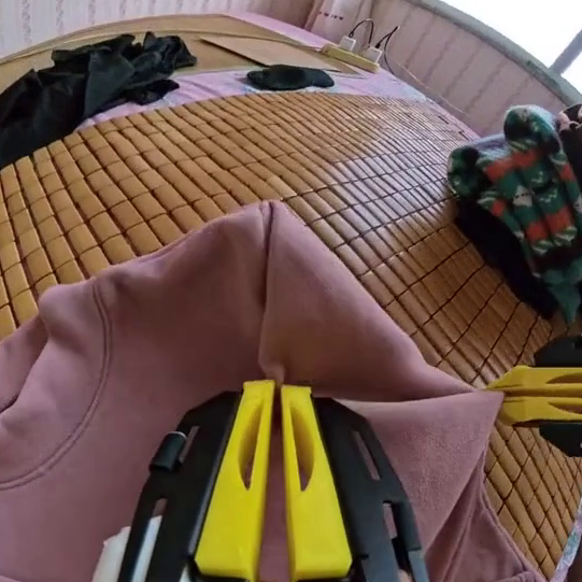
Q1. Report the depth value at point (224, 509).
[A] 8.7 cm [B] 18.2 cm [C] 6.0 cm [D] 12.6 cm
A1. C

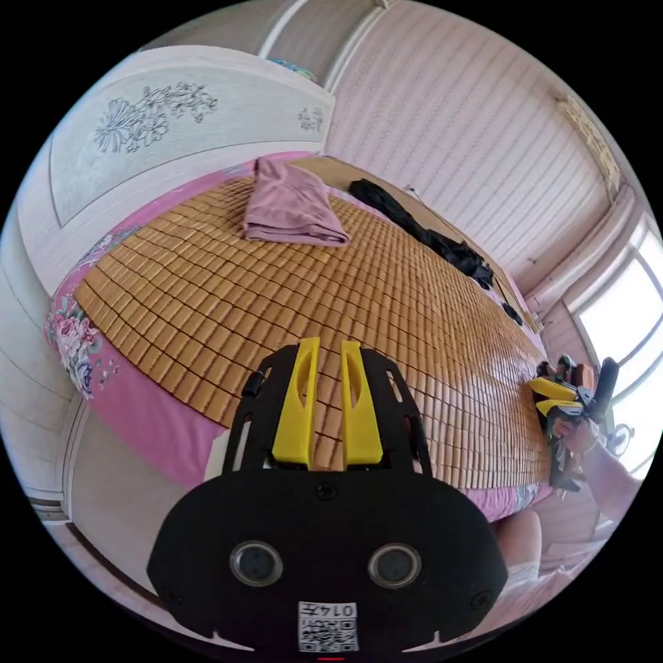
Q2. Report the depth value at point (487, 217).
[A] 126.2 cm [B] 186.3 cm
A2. A

